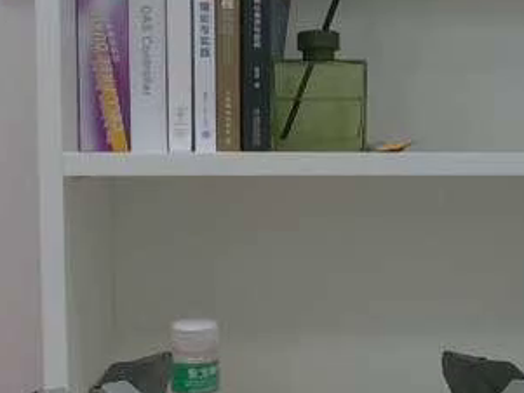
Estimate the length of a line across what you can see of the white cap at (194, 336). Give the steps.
Real size: about 3.7 cm
Endpoints: (171, 336), (216, 336)
Size in pixels = 216 - 171 = 45 px
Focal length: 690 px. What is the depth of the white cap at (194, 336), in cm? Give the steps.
Distance from the camera = focal length * real size / size in pixels = 690 * 3.7 / 45 = 56.7 cm
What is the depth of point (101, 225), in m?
0.705
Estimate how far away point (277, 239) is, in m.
0.785
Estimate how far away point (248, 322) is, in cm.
78.9
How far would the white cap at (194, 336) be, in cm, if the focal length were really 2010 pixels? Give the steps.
Distance from the camera = focal length * real size / size in pixels = 2010 * 3.7 / 45 = 165.3 cm
